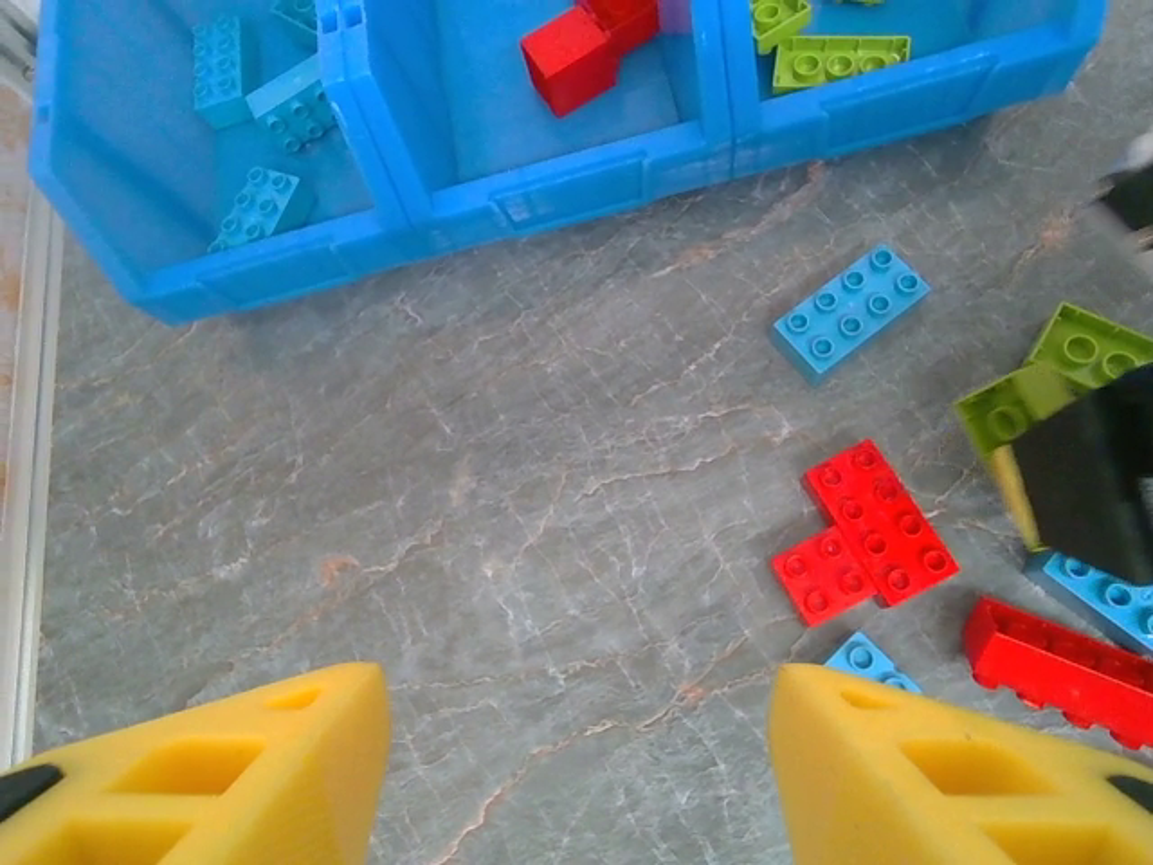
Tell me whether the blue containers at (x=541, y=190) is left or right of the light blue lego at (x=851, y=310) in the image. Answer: left
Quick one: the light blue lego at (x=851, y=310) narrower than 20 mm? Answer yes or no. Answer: no
